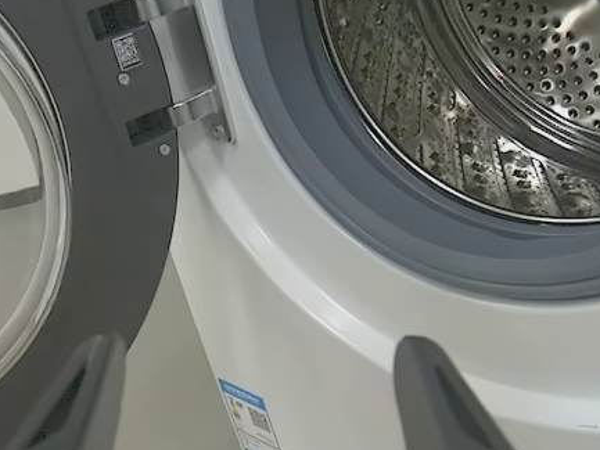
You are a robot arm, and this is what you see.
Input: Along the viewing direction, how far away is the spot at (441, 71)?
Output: Around 24.6 inches.
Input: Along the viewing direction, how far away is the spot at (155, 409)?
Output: Around 30.3 inches.
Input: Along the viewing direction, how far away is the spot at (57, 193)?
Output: Around 15.9 inches.
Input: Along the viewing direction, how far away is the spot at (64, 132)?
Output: Around 15.6 inches.
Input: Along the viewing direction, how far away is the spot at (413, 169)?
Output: Around 18.2 inches.
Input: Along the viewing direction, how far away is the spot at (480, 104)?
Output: Around 24.8 inches.
